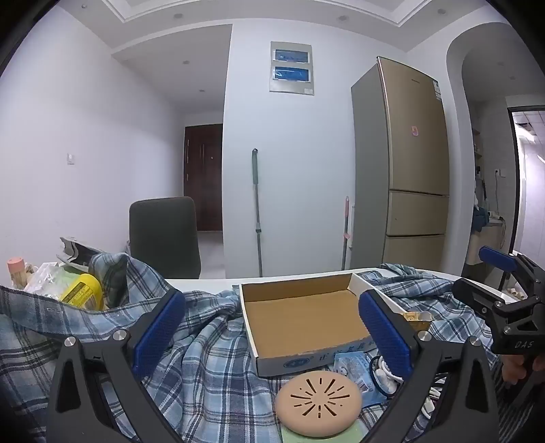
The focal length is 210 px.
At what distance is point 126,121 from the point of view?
5.590ft

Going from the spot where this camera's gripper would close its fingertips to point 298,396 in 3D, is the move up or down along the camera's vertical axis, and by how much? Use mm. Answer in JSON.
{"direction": "down", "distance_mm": 120}

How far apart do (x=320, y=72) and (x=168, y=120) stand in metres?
2.707

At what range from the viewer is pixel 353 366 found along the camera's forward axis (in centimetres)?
18.6

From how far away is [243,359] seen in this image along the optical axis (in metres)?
0.236

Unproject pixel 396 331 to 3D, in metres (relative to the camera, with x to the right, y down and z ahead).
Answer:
(0.050, 0.041, 0.066)

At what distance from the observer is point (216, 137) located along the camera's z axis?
12.097 ft

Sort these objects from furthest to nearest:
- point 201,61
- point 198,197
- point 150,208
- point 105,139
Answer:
point 198,197 > point 201,61 > point 105,139 > point 150,208

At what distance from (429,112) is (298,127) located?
0.913 meters

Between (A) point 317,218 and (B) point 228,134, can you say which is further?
(A) point 317,218

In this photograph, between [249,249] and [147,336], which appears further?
[249,249]

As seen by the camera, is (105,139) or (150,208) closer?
(150,208)

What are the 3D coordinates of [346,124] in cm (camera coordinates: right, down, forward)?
(54.8, -78.5, 134.5)

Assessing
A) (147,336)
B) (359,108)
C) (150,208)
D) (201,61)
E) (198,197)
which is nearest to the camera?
(147,336)

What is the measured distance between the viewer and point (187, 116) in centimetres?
354.6

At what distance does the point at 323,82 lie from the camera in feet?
4.151

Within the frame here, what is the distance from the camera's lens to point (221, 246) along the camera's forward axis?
10.989 ft

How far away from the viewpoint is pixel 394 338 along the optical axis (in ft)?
0.212

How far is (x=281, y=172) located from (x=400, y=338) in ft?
4.618

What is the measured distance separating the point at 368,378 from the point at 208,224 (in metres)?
4.098

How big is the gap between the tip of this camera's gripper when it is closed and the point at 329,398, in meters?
0.134

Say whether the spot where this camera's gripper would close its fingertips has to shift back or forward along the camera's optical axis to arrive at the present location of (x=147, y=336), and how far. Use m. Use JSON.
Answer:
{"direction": "back", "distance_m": 0.067}

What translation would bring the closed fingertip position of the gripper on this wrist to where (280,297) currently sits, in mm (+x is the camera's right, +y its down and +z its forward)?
(16, 95, 259)

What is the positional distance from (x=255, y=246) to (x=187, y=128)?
3438mm

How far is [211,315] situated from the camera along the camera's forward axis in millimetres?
293

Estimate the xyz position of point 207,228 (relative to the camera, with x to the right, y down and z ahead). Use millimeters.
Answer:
(-1298, -32, 4038)

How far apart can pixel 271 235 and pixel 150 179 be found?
214.5cm
